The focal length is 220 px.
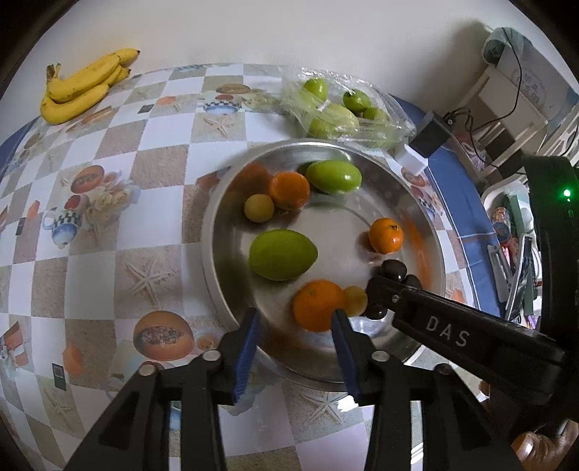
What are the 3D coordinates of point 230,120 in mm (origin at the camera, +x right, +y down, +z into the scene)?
(-79, -170, 236)

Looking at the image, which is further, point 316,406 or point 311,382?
point 316,406

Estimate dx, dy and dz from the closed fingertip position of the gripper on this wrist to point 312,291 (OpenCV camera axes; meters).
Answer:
(0.014, -0.008, 0.029)

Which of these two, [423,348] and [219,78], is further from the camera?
[219,78]

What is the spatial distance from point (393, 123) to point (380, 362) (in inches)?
13.18

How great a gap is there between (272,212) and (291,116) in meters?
0.176

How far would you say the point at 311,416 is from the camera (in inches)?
5.90

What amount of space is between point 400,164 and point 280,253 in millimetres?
262

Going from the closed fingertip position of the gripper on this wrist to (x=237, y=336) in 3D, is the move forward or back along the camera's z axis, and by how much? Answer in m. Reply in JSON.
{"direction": "back", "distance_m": 0.038}

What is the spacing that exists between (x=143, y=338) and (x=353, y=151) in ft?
0.900

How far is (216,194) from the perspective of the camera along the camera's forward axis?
0.162 metres

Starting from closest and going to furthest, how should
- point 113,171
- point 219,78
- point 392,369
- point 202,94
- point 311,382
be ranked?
point 392,369
point 311,382
point 113,171
point 202,94
point 219,78

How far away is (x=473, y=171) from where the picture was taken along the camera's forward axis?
0.402 meters

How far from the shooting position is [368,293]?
0.160 metres

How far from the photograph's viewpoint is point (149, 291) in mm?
153

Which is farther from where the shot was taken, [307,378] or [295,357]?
[295,357]

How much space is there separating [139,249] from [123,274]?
0.089 ft

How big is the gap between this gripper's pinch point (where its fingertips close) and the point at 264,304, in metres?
0.049

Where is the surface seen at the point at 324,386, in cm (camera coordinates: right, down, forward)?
(2.1, 8.9, 13.2)

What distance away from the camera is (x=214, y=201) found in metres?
0.159

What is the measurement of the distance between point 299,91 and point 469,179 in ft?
1.400

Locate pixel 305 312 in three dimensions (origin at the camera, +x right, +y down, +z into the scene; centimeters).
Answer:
(0.9, 4.1, 15.7)

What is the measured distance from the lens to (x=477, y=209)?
0.333 m

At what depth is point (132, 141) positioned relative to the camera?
0.192m

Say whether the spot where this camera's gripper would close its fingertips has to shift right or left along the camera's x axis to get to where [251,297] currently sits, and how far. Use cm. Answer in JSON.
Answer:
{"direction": "left", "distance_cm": 3.3}

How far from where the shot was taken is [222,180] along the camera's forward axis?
168mm

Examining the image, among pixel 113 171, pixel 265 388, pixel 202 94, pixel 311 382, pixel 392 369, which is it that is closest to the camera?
pixel 392 369
